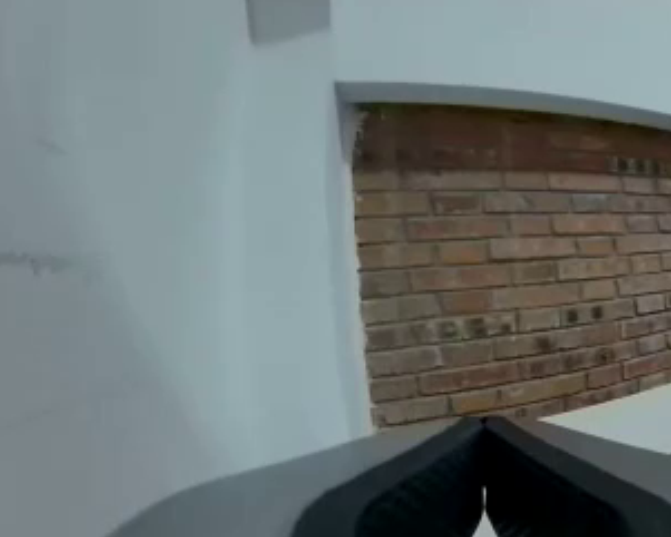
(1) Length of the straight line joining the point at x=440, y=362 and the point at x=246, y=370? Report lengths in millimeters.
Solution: I'd say 407 millimeters.
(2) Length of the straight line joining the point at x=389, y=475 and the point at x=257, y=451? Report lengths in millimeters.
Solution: I'd say 542 millimeters.
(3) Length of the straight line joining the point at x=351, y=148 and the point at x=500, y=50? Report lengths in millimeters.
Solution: I'd say 397 millimeters.
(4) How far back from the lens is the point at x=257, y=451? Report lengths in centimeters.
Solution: The depth is 54.0 centimeters.
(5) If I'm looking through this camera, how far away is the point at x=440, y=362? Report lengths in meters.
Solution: That's 0.721 meters.
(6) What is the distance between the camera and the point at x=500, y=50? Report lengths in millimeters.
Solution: Roughly 571 millimeters.
